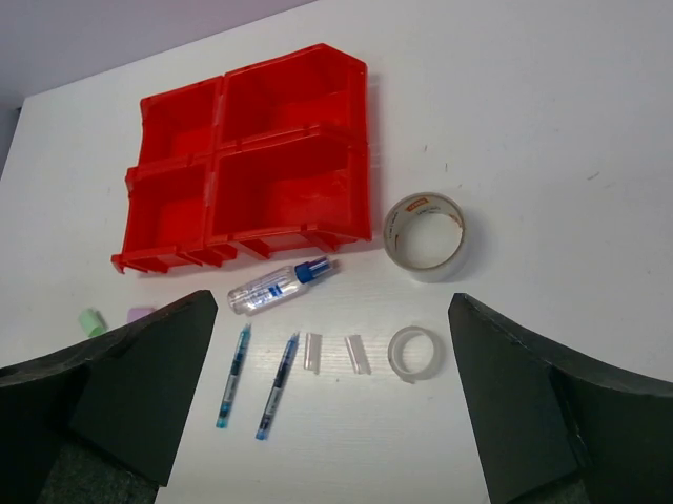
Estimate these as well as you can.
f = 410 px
The estimated depth of the surface at (191, 102) from the camera is 56.4 cm.
The estimated depth of the surface at (629, 330) from the camera is 36.3 cm.
The estimated depth of the surface at (138, 205) from the camera is 57.1 cm.
The estimated depth of the surface at (640, 44) from the camera is 43.2 cm.
The estimated depth of the surface at (282, 210) from the camera is 52.2 cm.
The estimated depth of the surface at (64, 116) from the camera is 75.3 cm.
The surface at (17, 154) appears at a camera distance of 76.9 cm.
